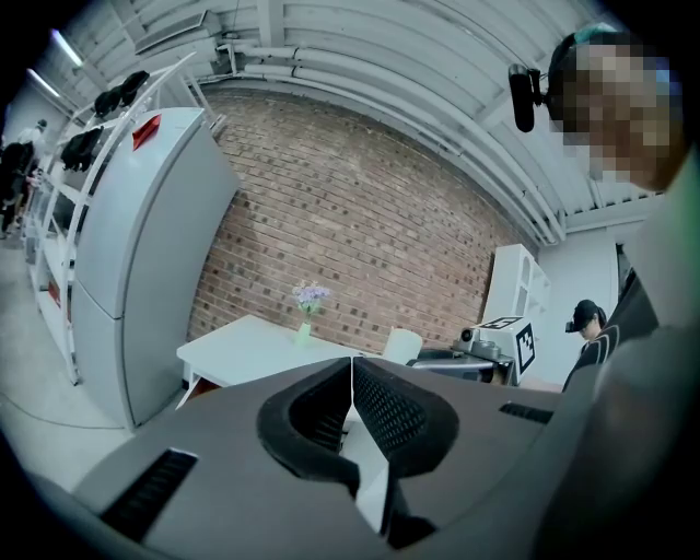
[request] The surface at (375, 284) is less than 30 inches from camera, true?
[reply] no
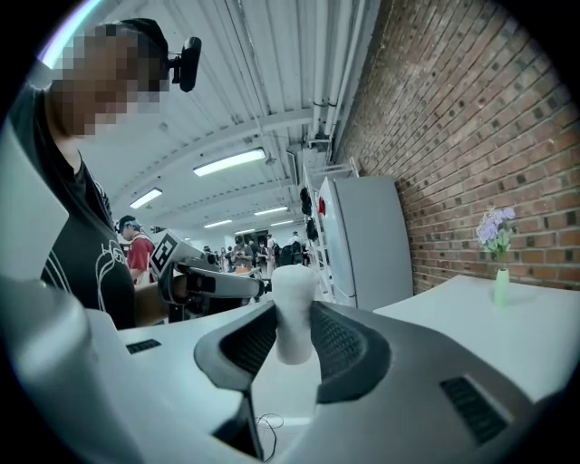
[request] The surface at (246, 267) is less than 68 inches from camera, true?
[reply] no
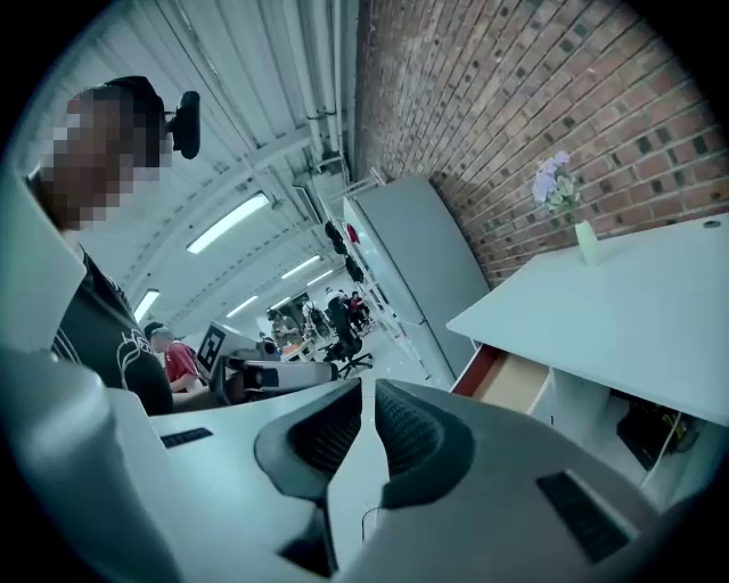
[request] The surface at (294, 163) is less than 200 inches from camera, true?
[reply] yes
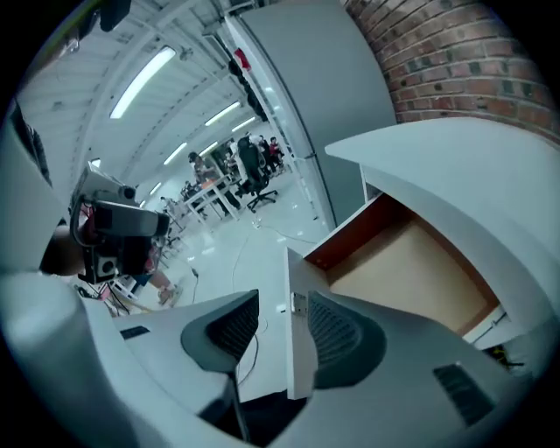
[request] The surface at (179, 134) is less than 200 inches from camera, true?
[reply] yes
